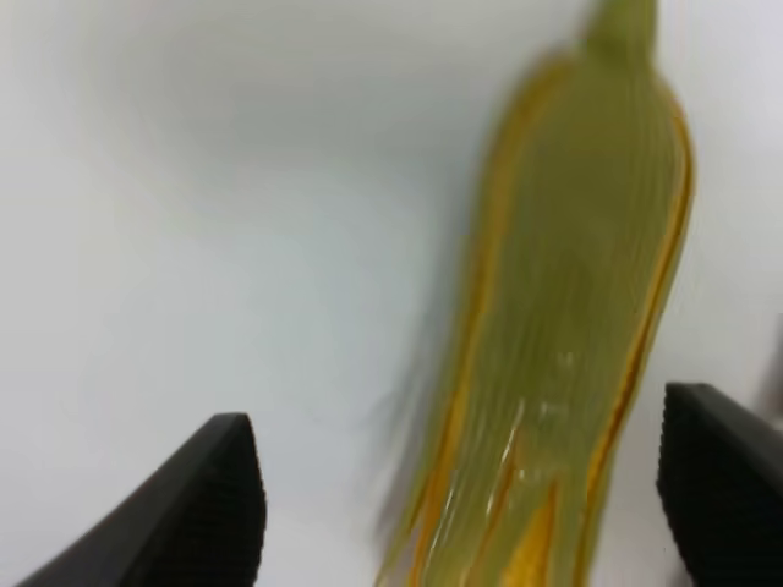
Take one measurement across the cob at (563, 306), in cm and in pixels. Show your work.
Real size ≈ 5.4 cm
Opposite edges: (459, 277), (655, 333)
Size in pixels = √((655 − 459)² + (333 − 277)²) = 204 px
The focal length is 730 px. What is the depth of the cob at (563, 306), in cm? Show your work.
Distance from the camera = focal length × real size / size in pixels = 730 × 5.4 / 204 = 19.3 cm
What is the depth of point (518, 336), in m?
0.20
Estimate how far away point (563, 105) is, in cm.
18.6
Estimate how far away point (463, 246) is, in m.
0.20
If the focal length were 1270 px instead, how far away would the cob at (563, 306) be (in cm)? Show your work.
Distance from the camera = focal length × real size / size in pixels = 1270 × 5.4 / 204 = 33.6 cm
